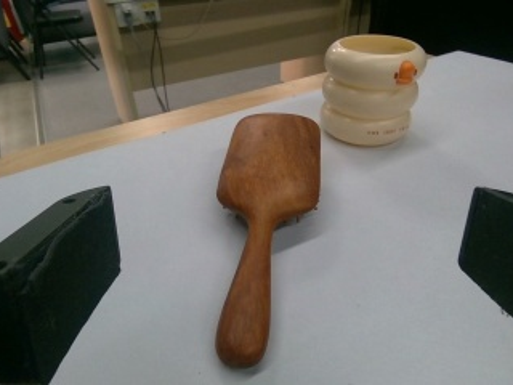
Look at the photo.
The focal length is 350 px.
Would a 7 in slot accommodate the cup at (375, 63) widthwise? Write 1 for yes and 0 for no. 1
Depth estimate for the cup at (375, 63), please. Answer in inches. About 13.2 in from the camera.
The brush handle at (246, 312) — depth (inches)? Approximately 8.0 in.
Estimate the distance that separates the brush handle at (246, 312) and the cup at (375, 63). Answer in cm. It comes to 26.5 cm.
